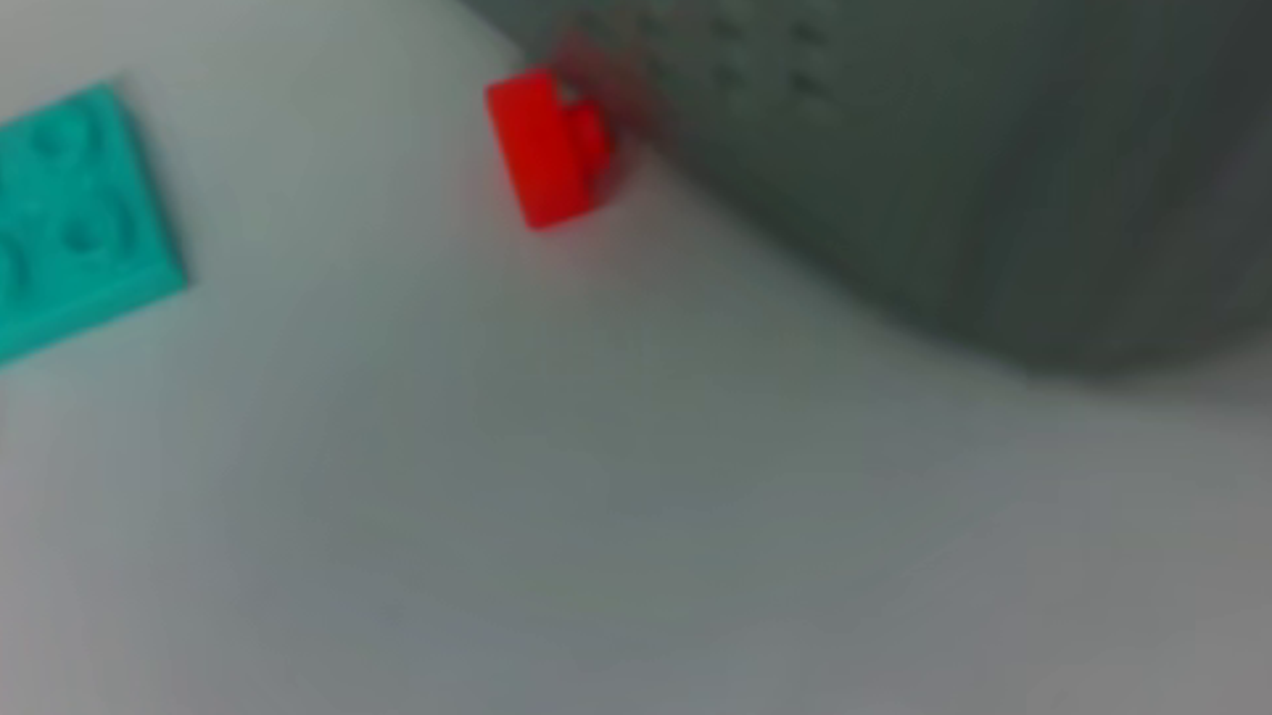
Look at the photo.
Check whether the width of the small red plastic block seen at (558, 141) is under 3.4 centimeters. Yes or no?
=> Yes
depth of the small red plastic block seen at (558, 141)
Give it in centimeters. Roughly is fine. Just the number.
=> 21
